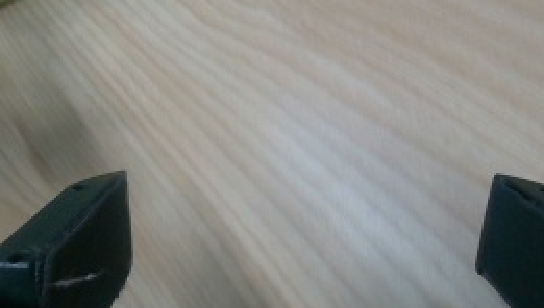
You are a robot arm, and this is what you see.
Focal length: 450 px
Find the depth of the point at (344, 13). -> about 7.5 inches
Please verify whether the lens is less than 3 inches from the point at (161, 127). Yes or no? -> no
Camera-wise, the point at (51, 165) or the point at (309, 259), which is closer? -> the point at (309, 259)
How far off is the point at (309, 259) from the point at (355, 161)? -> about 1.4 inches
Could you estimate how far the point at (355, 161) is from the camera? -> about 5.8 inches
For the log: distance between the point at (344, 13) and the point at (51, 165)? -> about 5.1 inches
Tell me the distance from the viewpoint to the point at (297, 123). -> about 6.3 inches
